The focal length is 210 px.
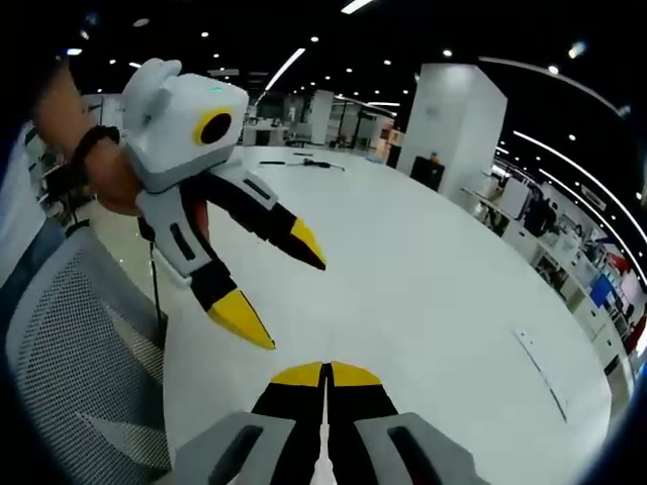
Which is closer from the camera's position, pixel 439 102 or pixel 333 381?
pixel 333 381

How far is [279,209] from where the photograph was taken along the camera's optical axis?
0.549ft

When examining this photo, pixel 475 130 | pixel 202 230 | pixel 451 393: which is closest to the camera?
pixel 202 230

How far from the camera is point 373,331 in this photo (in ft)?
0.883

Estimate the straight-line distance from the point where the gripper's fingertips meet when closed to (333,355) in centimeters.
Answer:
11.9

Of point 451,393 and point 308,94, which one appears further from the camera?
point 308,94

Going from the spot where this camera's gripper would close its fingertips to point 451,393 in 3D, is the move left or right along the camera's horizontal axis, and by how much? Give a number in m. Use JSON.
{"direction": "right", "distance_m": 0.151}

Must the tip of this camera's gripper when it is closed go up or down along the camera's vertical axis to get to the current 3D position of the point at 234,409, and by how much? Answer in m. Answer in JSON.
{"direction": "down", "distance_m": 0.092}

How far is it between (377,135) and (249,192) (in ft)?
20.184

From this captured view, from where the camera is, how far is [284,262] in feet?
1.155

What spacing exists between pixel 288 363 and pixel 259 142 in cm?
525.5

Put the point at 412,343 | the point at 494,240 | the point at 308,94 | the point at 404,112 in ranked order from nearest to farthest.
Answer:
the point at 412,343 < the point at 494,240 < the point at 404,112 < the point at 308,94

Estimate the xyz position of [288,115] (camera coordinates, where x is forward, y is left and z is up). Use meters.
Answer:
(4.920, 1.025, 3.984)

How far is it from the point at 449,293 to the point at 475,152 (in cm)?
268.4

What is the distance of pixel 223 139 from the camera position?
108mm

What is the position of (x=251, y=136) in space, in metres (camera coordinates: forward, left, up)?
(4.210, 1.744, 2.858)

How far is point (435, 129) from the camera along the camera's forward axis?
2.051m

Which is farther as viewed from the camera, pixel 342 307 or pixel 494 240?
pixel 494 240

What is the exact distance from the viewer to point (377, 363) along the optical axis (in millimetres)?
231

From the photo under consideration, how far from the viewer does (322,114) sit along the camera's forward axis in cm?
482.8

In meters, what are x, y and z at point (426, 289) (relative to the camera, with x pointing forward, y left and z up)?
(0.364, -0.188, -0.059)

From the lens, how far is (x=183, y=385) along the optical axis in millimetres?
155

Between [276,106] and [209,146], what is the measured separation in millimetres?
6425

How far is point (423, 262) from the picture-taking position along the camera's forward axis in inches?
17.36

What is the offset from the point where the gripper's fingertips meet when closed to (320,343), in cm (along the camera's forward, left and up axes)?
(11.4, 1.7, -4.7)

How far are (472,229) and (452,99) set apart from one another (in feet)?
7.345

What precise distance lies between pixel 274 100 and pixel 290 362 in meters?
6.493
